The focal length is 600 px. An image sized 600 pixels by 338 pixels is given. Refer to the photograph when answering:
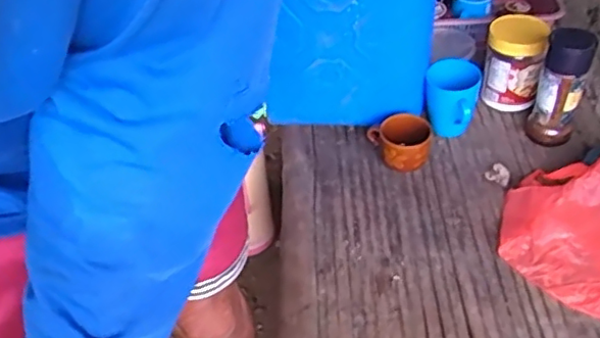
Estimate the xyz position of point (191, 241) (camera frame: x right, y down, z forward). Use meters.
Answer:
(-0.064, 0.043, 0.352)

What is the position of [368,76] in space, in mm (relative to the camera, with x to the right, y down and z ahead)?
(108, -145, 958)

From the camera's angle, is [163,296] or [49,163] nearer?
[49,163]

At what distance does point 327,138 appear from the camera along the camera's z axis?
1059 millimetres

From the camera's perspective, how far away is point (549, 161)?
3.190ft

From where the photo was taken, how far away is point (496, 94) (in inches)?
42.30

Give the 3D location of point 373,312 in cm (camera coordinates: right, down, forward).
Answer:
(9.9, 19.4, 80.5)

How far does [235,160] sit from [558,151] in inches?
31.91

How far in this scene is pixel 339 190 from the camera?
97.7cm

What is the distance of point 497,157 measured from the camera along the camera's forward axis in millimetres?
1006

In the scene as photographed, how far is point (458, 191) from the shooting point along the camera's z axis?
953 millimetres

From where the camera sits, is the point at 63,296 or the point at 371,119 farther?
the point at 371,119

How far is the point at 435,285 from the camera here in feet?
2.732

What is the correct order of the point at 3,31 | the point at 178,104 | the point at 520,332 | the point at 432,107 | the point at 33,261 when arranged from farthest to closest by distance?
the point at 432,107, the point at 520,332, the point at 33,261, the point at 178,104, the point at 3,31

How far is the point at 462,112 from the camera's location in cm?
98.8

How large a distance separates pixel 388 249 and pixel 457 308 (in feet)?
0.438

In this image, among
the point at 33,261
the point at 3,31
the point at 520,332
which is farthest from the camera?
the point at 520,332

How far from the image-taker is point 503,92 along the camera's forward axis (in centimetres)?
106.3

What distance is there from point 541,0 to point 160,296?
1101mm

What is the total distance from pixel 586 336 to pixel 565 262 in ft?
0.345

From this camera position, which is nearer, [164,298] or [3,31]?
[3,31]

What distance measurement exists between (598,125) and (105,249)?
3.203 ft

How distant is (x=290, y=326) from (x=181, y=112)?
1.730 ft
